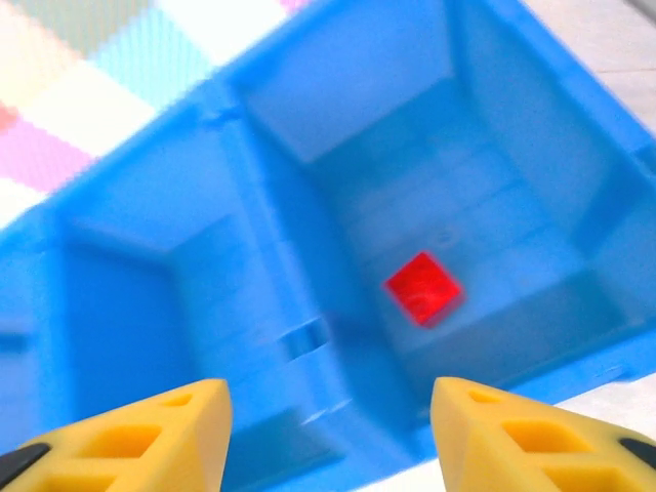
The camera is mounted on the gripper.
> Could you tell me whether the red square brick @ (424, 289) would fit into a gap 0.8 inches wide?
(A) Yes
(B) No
(B)
